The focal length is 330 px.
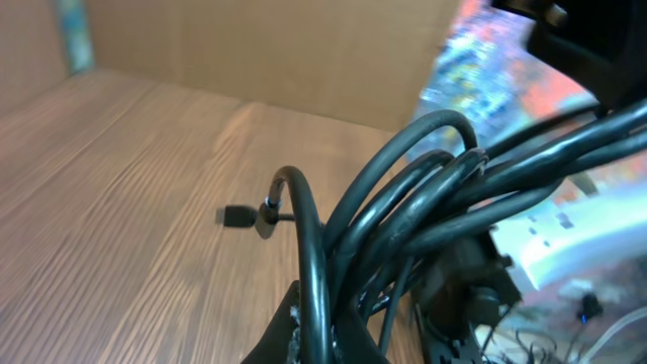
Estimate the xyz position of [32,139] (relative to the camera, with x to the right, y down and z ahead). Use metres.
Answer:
(-0.503, -0.075, 0.560)

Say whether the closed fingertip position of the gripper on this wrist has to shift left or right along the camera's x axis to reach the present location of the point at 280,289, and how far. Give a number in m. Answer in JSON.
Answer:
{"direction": "left", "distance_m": 0.059}

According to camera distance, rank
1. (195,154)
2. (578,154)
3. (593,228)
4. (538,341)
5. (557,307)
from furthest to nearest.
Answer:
1. (538,341)
2. (557,307)
3. (195,154)
4. (593,228)
5. (578,154)

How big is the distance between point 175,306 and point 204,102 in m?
0.53

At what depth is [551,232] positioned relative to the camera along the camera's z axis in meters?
0.32

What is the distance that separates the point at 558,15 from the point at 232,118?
695 millimetres

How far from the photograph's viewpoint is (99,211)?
47.6 centimetres

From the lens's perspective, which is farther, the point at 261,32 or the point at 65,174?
the point at 261,32

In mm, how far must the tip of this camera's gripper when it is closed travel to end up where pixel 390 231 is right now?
28

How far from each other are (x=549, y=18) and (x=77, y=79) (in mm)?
898

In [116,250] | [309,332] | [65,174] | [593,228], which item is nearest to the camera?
[309,332]

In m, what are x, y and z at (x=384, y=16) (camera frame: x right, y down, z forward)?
(0.130, -0.358, 0.706)

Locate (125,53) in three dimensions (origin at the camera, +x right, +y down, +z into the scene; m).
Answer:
(-0.473, -0.308, 0.775)

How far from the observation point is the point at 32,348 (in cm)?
33.3

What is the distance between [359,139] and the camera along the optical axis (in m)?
0.81

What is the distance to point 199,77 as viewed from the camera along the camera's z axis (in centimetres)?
80.2

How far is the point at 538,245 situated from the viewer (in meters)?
0.32

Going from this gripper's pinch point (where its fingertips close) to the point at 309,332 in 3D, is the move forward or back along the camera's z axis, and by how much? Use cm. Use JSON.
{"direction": "back", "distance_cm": 2.8}

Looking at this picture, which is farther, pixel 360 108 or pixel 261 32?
pixel 360 108

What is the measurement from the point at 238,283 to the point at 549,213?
0.38 m

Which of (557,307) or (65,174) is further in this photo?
(557,307)

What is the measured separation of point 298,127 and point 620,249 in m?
0.62

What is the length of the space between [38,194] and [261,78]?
0.50 m

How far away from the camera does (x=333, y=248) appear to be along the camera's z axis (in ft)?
0.32

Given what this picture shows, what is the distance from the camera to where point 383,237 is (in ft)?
0.32

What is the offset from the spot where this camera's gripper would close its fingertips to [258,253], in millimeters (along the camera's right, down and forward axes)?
(-96, 71, 389)

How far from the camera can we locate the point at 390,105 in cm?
83.1
